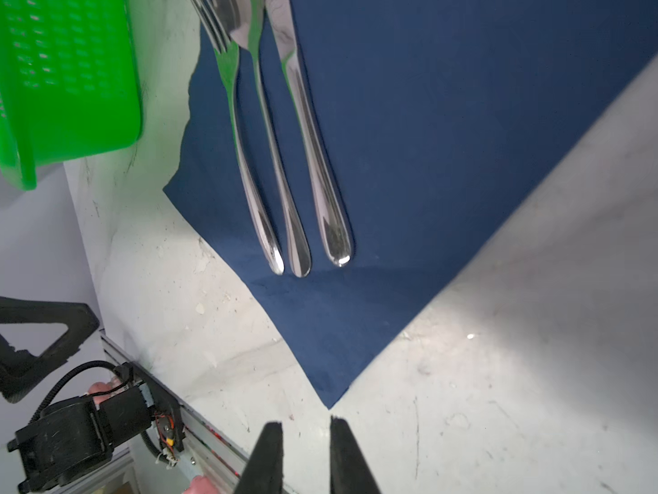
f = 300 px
Query: Rotate the picture 90 degrees clockwise: which edge, bottom or top, is the green basket at [47, 51] now closer to?
Result: Top
Query: Which side of the fork at [224, 46] do I put my fingers on to slide it closer to the gripper, left or right, in the camera view?
Result: Left
